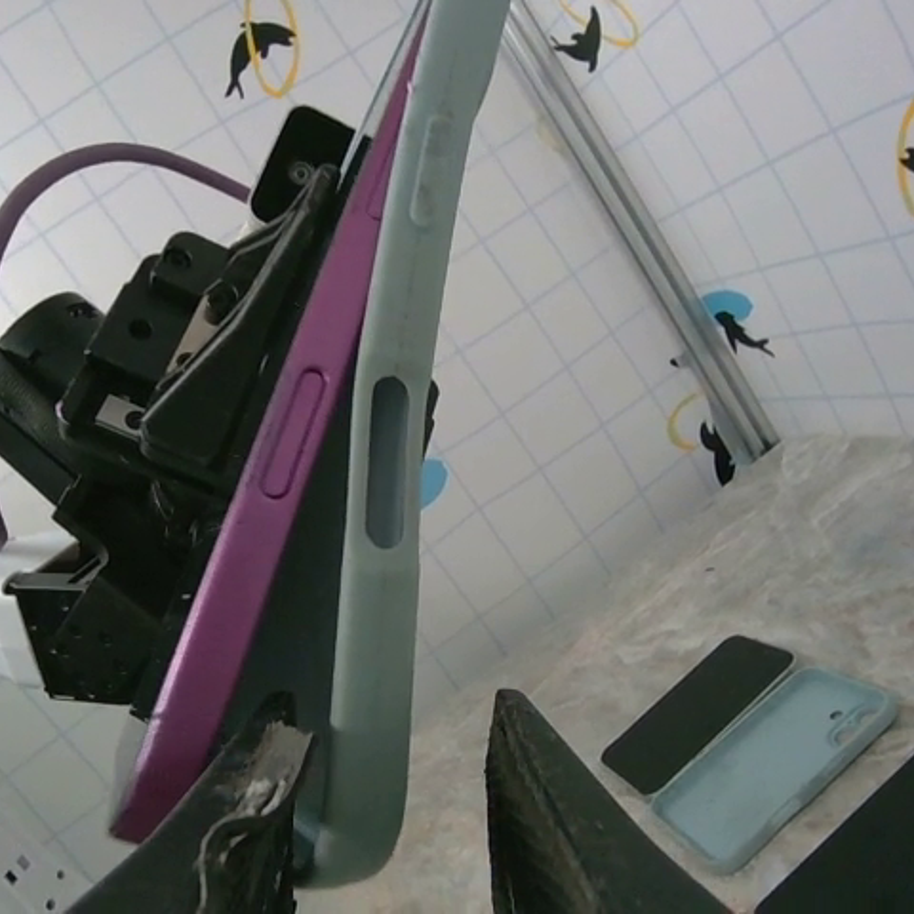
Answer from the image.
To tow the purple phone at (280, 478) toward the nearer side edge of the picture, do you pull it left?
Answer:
yes
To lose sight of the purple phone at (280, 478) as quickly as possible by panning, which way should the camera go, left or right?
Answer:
right
